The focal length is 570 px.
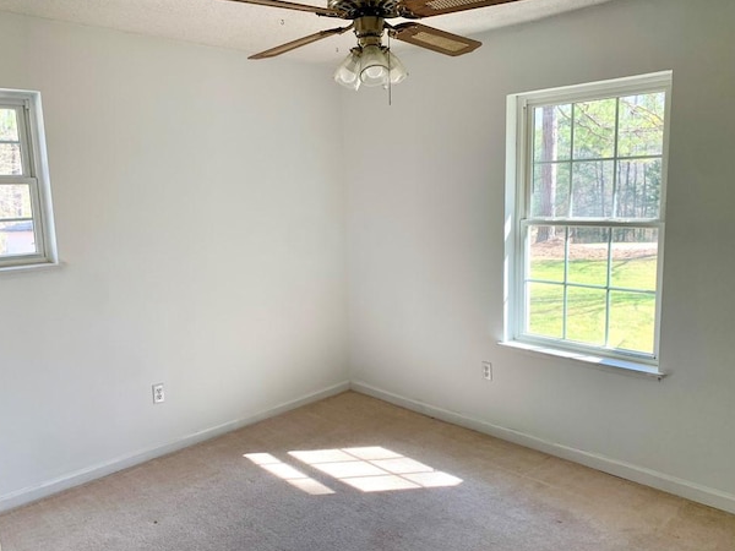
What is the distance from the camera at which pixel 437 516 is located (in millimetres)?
2699

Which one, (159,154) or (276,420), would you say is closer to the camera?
(159,154)

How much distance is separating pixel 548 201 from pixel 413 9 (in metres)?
1.86

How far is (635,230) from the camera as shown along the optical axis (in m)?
2.92

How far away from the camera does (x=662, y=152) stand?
278cm

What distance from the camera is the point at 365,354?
4.29 meters

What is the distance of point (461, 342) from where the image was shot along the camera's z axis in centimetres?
366

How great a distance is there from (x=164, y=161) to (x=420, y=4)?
2.09 metres

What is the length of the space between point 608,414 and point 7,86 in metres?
3.38

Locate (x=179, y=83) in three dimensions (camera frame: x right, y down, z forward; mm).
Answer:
(-1071, -1092, 3277)

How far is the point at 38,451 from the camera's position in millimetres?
2919

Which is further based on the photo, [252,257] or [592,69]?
[252,257]

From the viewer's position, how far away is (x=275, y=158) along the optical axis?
3.77m

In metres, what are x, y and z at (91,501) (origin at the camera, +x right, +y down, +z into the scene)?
(-1.40, 1.14, 2.89)

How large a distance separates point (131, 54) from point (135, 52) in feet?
0.09

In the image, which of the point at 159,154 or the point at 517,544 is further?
the point at 159,154

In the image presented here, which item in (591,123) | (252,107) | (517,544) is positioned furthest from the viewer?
(252,107)

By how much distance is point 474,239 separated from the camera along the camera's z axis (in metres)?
3.49

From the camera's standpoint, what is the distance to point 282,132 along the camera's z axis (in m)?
3.79

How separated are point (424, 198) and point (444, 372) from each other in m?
1.15

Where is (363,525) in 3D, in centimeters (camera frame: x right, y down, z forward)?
(-2, 116, 264)

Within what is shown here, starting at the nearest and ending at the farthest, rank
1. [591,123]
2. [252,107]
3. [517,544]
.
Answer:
[517,544]
[591,123]
[252,107]

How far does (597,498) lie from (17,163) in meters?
3.30
